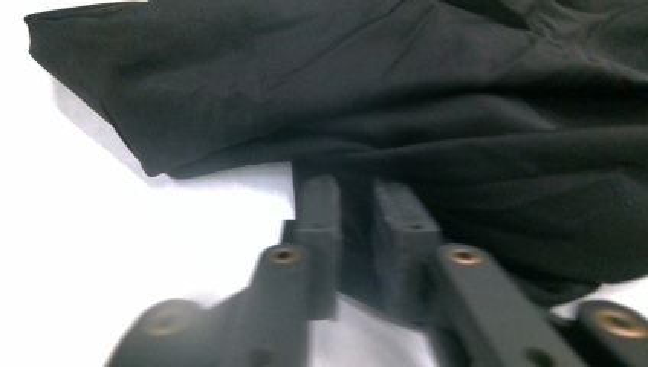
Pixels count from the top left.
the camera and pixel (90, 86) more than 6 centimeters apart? yes
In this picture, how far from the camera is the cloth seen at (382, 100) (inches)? approximately 4.6 inches
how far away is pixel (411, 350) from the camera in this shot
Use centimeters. approximately 10.2 centimeters
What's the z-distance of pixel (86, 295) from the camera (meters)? approximately 0.114 meters
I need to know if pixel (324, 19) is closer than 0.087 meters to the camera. no
